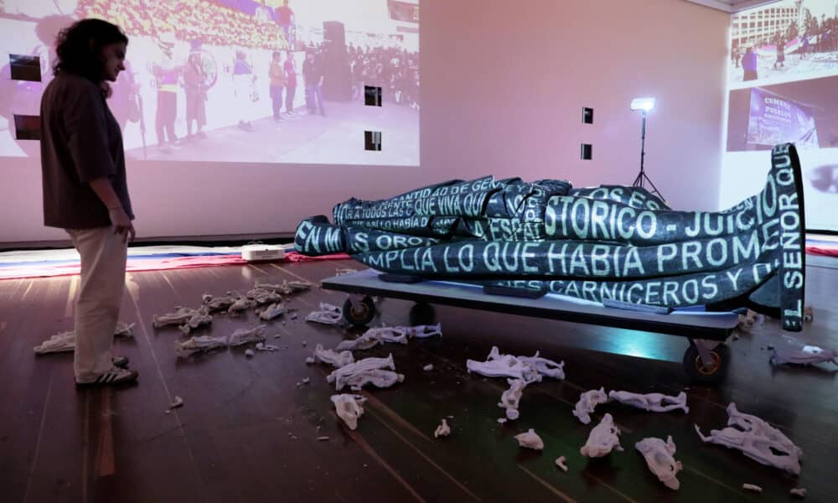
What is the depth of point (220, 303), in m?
2.332
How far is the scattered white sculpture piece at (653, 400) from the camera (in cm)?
126.9
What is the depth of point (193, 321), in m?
2.021
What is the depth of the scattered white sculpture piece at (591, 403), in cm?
124.9
